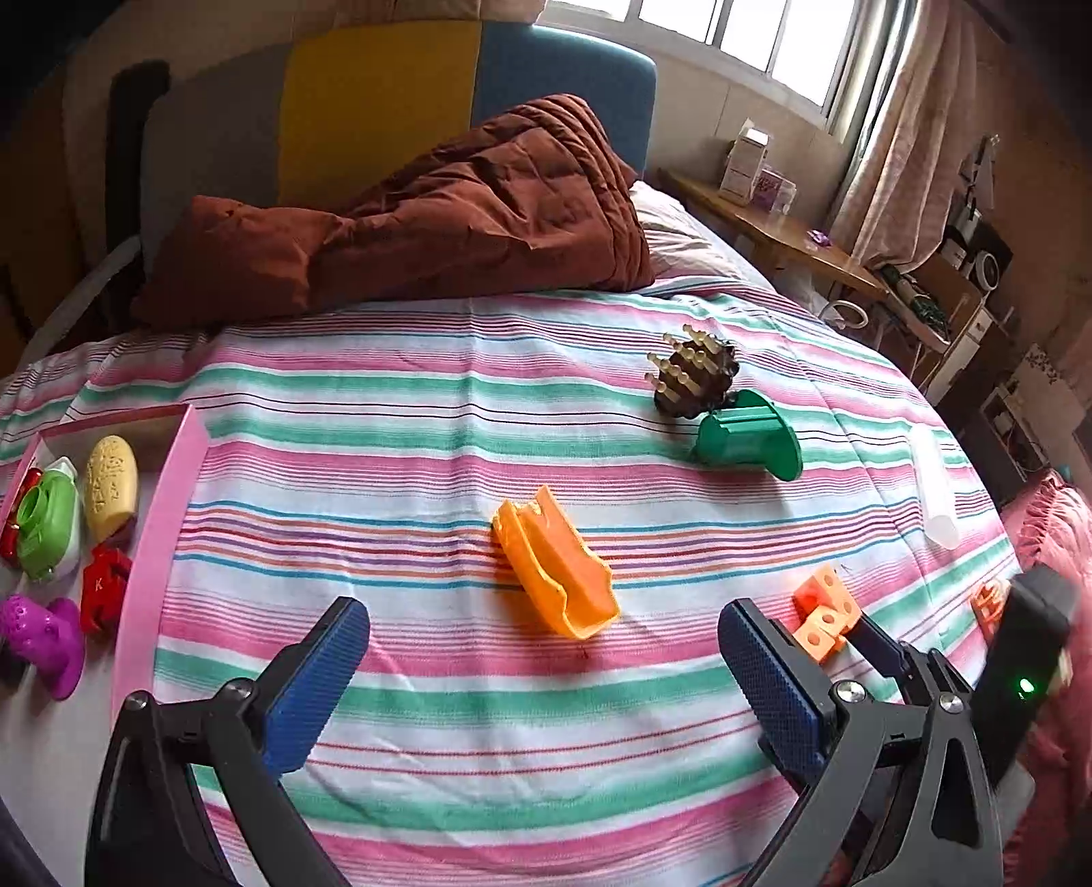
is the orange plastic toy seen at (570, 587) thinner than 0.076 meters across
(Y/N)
Y
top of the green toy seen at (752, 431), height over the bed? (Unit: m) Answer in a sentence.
Measured up from the bed, the highest point of the green toy seen at (752, 431) is at 0.034 meters.
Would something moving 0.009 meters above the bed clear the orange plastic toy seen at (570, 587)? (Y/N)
N
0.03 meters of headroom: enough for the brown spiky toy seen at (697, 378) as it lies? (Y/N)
N
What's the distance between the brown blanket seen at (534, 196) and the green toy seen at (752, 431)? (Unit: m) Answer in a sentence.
distance from the brown blanket seen at (534, 196) to the green toy seen at (752, 431) is roughly 0.292 meters
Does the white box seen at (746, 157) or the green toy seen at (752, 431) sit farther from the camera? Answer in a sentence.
Out of the white box seen at (746, 157) and the green toy seen at (752, 431), the one further from the camera is the white box.
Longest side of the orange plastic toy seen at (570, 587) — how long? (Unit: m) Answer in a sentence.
The object referred to as the orange plastic toy seen at (570, 587) is roughly 0.064 meters long.
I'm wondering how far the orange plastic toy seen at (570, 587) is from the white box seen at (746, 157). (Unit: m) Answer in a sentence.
Measured in 3D, the distance from the white box seen at (746, 157) to the orange plastic toy seen at (570, 587) is 1.073 meters.
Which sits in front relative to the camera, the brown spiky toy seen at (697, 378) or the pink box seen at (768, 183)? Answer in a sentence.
Depth-wise, of the brown spiky toy seen at (697, 378) and the pink box seen at (768, 183), the nearer is the brown spiky toy.
